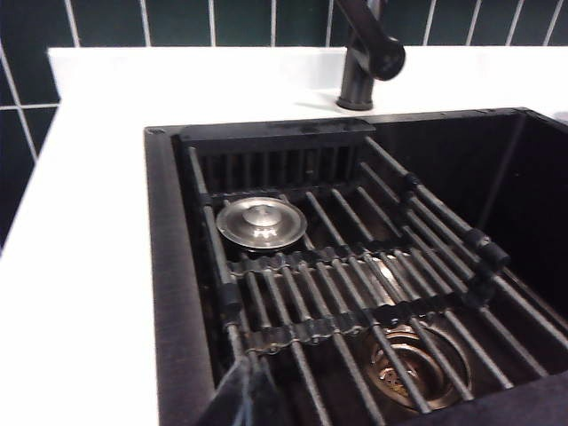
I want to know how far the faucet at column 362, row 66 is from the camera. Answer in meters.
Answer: 0.46 metres.
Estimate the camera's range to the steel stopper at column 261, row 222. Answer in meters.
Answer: 0.38 metres.
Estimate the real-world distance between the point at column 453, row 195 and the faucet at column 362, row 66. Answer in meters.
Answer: 0.23 metres.
